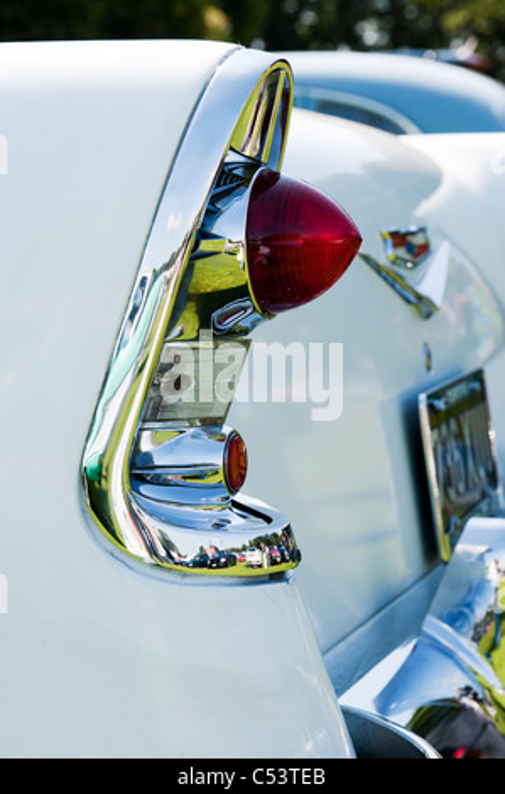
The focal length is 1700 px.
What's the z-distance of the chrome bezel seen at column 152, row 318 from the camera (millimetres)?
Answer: 1287
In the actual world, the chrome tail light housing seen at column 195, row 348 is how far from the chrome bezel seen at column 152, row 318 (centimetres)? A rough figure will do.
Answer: 5
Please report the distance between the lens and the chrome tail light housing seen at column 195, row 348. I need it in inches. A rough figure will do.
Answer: 52
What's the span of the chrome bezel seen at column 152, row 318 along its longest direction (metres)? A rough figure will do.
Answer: 0.39
